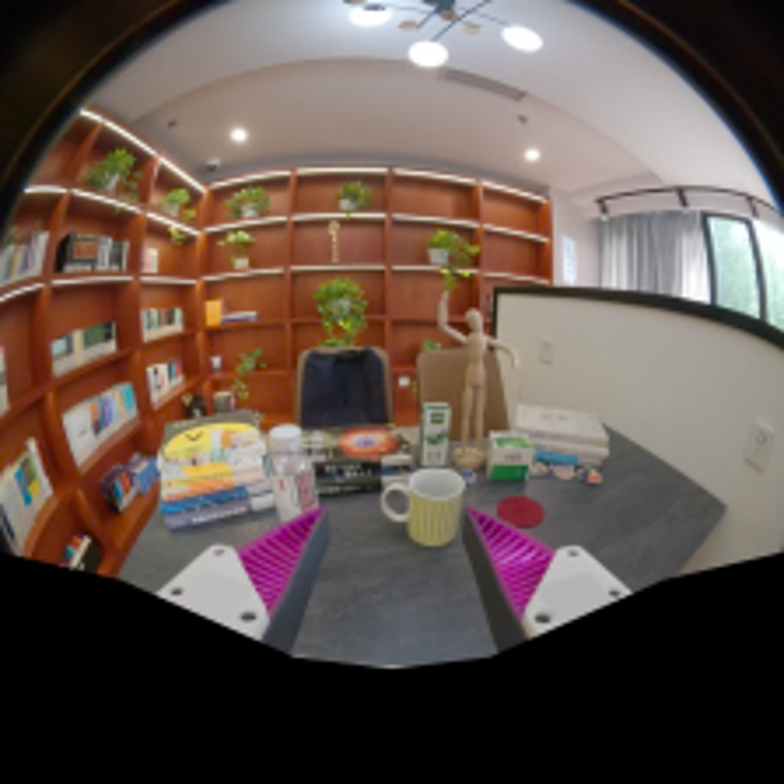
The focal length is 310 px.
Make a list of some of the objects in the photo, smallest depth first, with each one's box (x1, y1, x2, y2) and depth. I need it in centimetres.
1. clear plastic bottle: [270, 424, 318, 522]; 33.6 cm
2. yellow striped mug: [382, 469, 466, 546]; 44.9 cm
3. red round coaster: [497, 497, 546, 528]; 46.5 cm
4. green white box: [486, 430, 536, 480]; 55.3 cm
5. green white box: [420, 402, 452, 469]; 60.3 cm
6. wooden mannequin figure: [438, 290, 518, 469]; 61.7 cm
7. black office chair: [294, 346, 396, 427]; 119.5 cm
8. green potted plant: [228, 186, 270, 217]; 192.8 cm
9. green potted plant: [217, 231, 256, 270]; 207.3 cm
10. green potted plant: [336, 182, 371, 217]; 208.2 cm
11. green potted plant: [427, 228, 480, 290]; 223.9 cm
12. wooden bookshelf: [0, 108, 553, 574]; 226.8 cm
13. green potted plant: [315, 276, 368, 346]; 228.0 cm
14. green potted plant: [231, 346, 266, 399]; 245.2 cm

